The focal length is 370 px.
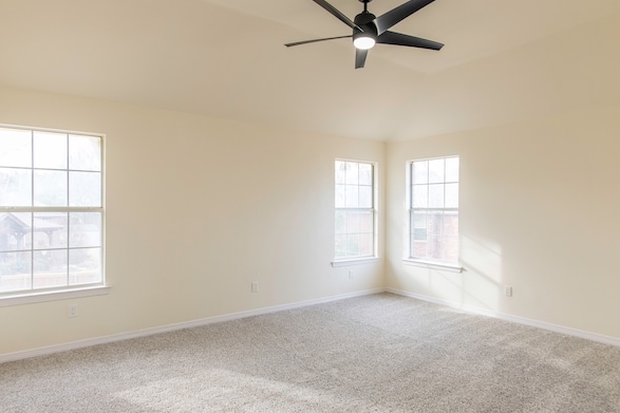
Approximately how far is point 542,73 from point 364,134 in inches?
94.6

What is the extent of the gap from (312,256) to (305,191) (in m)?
0.91

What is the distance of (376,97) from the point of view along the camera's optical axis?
4.80 metres

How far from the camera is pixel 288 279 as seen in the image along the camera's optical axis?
16.4 feet

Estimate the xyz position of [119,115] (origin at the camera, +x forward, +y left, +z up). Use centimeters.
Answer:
(382, 195, 93)

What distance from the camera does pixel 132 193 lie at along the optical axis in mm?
3881

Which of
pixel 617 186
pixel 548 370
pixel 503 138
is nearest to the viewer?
pixel 548 370

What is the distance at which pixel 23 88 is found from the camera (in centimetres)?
337

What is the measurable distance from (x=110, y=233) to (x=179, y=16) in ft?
7.16

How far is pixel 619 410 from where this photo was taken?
2493 mm

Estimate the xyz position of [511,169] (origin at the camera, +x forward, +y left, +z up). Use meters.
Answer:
(4.51, -2.45, 0.45)

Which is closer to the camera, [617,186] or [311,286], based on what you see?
[617,186]

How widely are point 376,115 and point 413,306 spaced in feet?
8.81

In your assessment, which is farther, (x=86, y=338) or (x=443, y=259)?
(x=443, y=259)

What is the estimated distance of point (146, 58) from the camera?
3427 millimetres

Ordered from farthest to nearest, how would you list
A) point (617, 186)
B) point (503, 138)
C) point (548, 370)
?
point (503, 138), point (617, 186), point (548, 370)

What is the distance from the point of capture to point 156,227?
4.02 meters

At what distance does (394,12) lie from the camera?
7.98 ft

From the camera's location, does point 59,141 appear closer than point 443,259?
Yes

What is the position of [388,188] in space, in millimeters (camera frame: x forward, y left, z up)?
(5983, -1259, 288)

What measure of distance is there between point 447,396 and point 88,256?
3.52 m

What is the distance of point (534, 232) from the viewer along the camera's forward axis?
4298 millimetres

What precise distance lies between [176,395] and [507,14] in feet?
13.1
